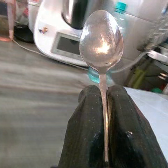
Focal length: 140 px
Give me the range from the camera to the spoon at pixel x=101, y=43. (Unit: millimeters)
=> 120
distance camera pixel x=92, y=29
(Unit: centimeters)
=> 13
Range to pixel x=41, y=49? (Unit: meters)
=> 0.48
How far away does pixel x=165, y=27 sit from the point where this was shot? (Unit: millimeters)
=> 595
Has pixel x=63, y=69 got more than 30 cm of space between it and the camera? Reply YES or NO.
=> YES
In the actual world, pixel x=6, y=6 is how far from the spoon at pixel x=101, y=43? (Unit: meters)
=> 0.58
